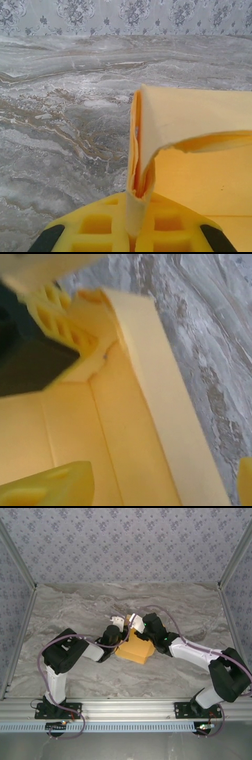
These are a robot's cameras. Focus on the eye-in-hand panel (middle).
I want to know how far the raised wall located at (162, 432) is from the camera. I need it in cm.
11.1 centimeters
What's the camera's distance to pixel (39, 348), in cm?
11.6 centimeters
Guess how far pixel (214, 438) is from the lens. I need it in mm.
286 millimeters
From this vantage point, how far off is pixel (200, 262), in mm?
369 millimeters
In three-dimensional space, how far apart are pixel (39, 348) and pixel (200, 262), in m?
0.327 meters
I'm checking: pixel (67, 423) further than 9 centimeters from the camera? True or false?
true
